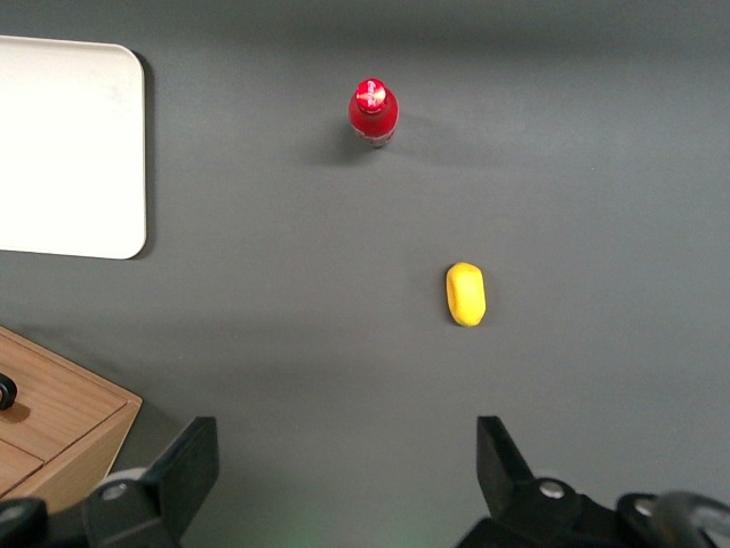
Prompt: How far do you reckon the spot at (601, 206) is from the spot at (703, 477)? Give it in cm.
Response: 42.4 centimetres

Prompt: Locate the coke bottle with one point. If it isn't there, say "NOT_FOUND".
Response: (374, 114)

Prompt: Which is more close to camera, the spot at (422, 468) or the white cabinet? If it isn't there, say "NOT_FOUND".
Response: NOT_FOUND

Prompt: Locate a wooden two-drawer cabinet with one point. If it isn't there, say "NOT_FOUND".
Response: (45, 422)

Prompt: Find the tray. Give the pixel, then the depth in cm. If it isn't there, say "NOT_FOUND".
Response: (69, 148), 56.9 centimetres

